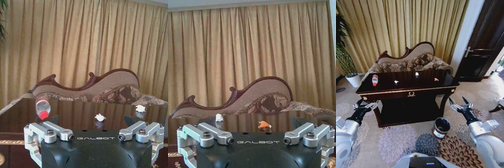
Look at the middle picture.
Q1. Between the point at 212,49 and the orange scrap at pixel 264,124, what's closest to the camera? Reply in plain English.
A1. The orange scrap at pixel 264,124 is closer.

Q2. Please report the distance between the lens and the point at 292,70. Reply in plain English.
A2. The depth is 2.68 m.

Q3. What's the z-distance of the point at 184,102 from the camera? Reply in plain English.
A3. The camera is 2.08 m from the point at 184,102.

